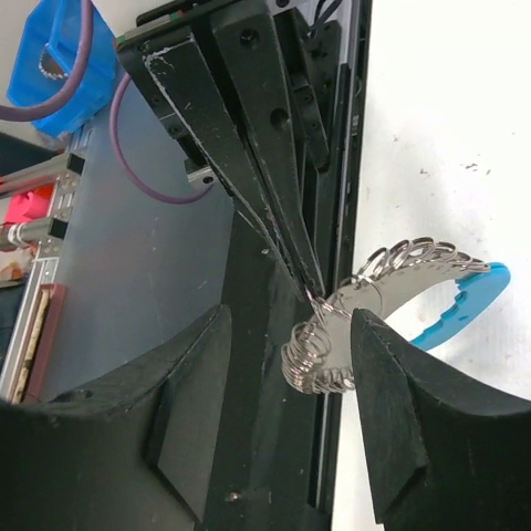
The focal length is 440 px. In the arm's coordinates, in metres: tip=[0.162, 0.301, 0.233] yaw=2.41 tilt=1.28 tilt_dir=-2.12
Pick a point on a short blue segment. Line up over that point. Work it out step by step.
Short blue segment: pixel (479, 288)
Spot straight below the gripper: (451, 380)
Error right in the image: about 0.046 m
Error up in the image: about 0.034 m
Image right, in the arm's axes = (cos(yaw), sin(yaw)) = (cos(2.41), sin(2.41)) = (-0.744, 0.668)
Image up, in the arm's axes = (-sin(yaw), cos(yaw)) = (-0.668, -0.744)
Move = error right * image right + error up * image up = 0.046 * (-0.744, 0.668) + 0.034 * (-0.668, -0.744) = (-0.057, 0.005) m
Target = tip + move = (0.162, 0.301) + (-0.057, 0.005) = (0.105, 0.306) m
Distance to move = sqrt((-0.057)^2 + 0.005^2) = 0.057 m
Lined up before moving (within 0.02 m)? 0.057 >= 0.02, so no
